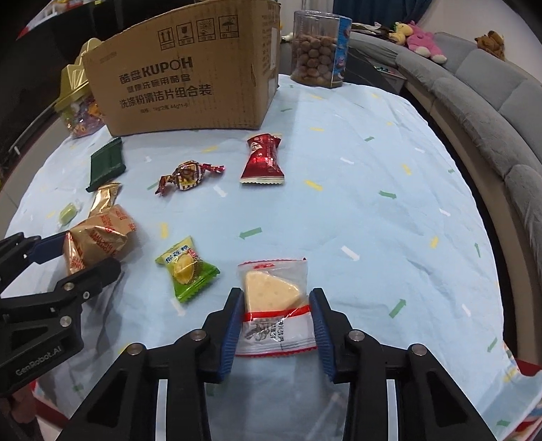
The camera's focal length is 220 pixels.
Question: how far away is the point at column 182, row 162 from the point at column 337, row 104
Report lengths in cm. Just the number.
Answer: 22

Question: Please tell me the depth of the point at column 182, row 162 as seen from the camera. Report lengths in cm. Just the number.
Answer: 20

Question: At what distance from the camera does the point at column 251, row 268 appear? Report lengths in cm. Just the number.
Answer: 13

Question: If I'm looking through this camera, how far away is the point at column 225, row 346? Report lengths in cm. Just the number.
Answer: 7

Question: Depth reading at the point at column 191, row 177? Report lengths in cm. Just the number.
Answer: 17

